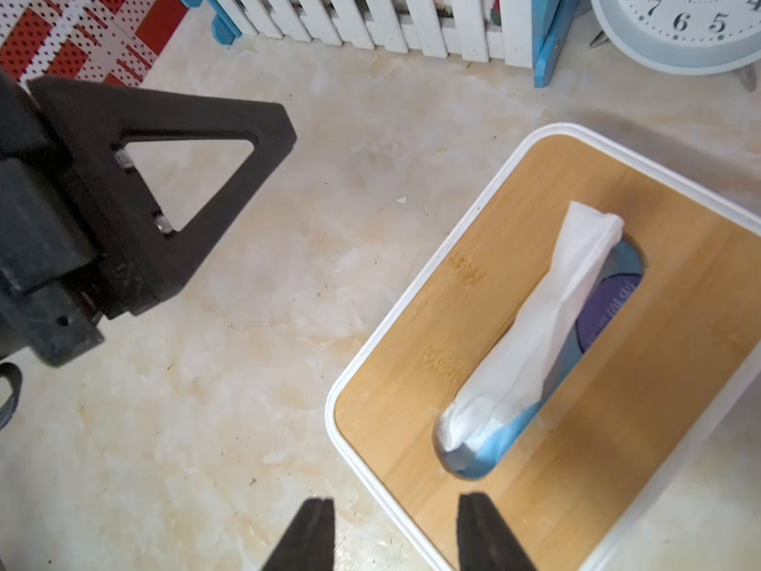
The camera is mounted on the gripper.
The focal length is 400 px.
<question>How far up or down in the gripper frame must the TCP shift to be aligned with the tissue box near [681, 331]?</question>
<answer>0.8 centimetres up</answer>
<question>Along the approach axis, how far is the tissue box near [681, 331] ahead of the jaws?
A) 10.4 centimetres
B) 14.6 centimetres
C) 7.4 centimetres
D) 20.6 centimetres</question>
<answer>C</answer>
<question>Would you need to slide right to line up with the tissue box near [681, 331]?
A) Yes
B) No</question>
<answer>A</answer>
